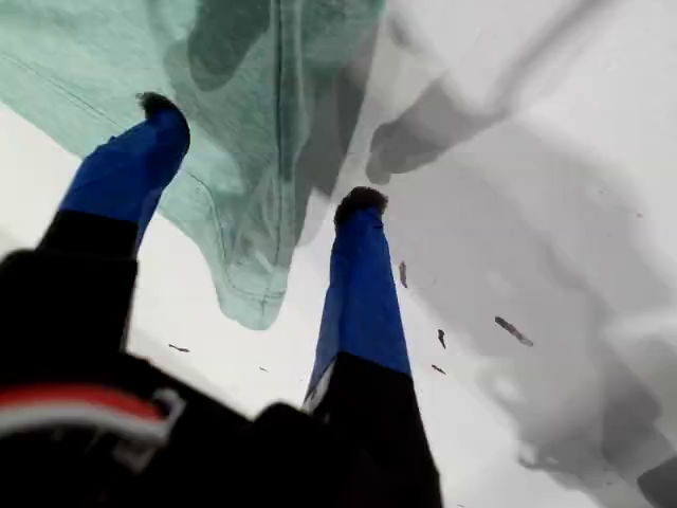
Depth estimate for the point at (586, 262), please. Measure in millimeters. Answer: Around 155mm
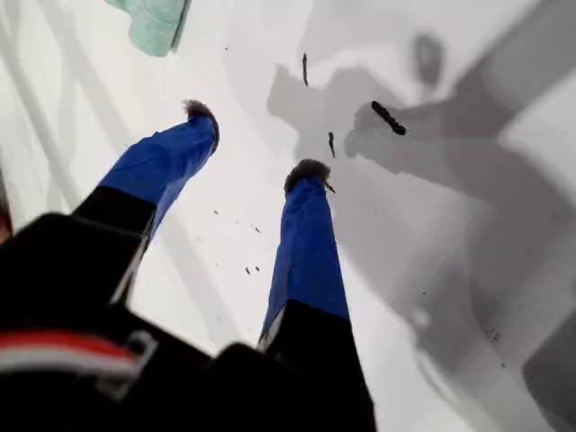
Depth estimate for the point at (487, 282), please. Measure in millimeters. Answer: Around 129mm
